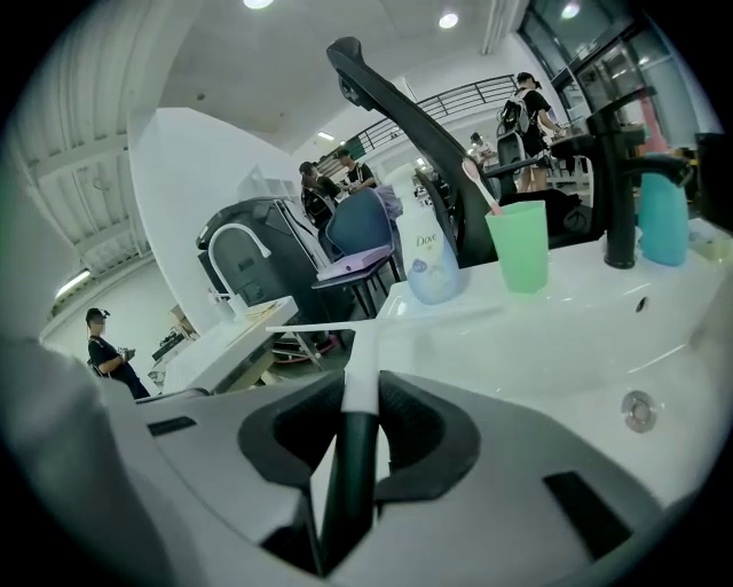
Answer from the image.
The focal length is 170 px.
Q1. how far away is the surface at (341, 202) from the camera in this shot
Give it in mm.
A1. 1025 mm

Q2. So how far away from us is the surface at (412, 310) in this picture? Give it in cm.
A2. 22.7 cm

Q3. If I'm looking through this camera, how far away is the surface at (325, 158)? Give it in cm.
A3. 495.6 cm

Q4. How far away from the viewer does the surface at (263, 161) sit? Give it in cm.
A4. 224.5 cm

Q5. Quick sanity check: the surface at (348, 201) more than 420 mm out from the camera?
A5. Yep

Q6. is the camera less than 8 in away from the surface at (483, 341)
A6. Yep

